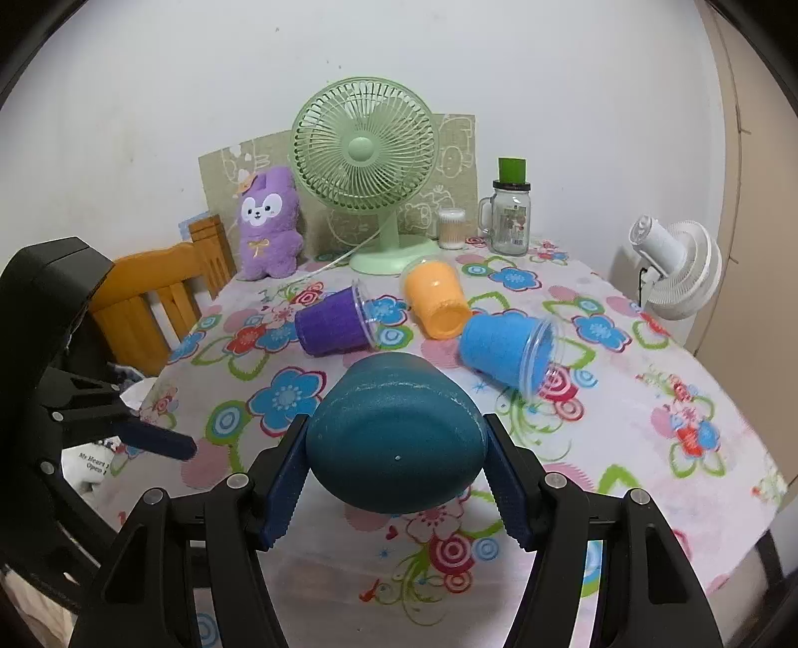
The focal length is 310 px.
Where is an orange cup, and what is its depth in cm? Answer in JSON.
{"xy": [436, 298], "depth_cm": 32.0}
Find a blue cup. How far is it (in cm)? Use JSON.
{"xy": [508, 351], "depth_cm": 23.6}
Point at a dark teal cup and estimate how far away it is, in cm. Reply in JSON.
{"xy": [396, 439], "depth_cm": 9.2}
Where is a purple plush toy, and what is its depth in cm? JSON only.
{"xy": [269, 224], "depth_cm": 50.8}
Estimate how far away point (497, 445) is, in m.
0.094
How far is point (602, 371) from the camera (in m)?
0.272
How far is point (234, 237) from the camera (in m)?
0.598
